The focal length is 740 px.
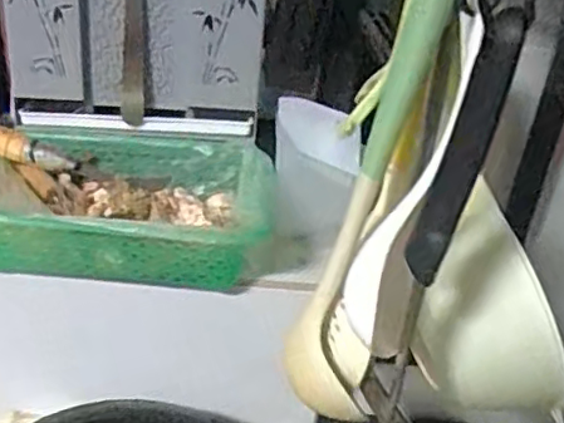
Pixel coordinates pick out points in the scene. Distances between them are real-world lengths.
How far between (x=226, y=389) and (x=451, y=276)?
0.471 meters

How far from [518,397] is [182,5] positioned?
377mm

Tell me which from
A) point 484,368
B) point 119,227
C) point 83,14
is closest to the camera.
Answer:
point 484,368

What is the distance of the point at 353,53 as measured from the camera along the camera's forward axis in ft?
2.071

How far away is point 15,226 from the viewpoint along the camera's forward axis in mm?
513

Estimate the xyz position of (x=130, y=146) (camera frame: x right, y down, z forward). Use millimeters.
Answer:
(-133, -57, 636)

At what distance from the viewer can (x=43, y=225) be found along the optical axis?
20.16 inches

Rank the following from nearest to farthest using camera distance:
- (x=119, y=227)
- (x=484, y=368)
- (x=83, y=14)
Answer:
1. (x=484, y=368)
2. (x=119, y=227)
3. (x=83, y=14)

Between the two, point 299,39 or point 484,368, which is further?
point 299,39

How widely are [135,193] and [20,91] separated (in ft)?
0.485

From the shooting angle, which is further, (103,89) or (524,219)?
(103,89)

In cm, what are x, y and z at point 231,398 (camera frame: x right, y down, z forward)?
(-5.7, 21.3, 83.0)

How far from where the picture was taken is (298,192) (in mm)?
616

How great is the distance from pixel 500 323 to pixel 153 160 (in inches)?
13.41

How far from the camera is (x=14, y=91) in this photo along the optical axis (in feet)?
2.043

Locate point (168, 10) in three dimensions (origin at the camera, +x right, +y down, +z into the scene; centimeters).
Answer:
(-9.1, -16.2, 59.1)

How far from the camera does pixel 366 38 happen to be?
62.2 cm

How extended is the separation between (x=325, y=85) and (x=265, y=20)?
80 mm

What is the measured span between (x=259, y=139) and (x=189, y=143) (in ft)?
0.204

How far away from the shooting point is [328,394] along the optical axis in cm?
46.6

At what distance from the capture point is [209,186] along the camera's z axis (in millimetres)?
647

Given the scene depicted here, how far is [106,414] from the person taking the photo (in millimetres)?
539

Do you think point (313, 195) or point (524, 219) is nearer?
point (524, 219)
